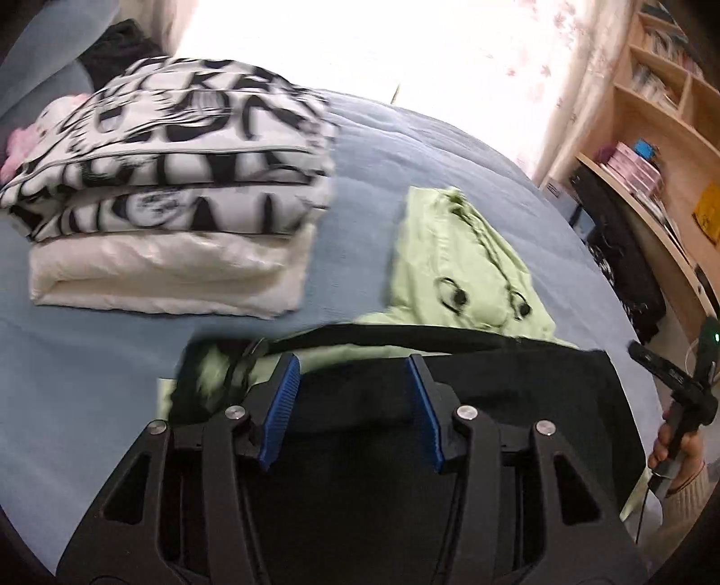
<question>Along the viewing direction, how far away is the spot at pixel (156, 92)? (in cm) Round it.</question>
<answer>17 centimeters.</answer>
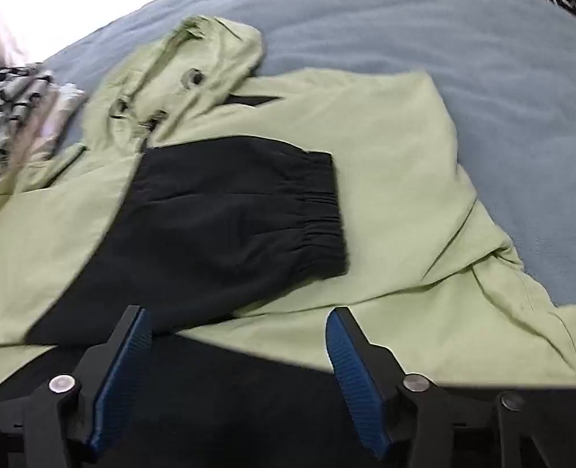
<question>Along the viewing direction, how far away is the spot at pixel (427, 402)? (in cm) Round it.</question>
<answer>7 centimeters.</answer>
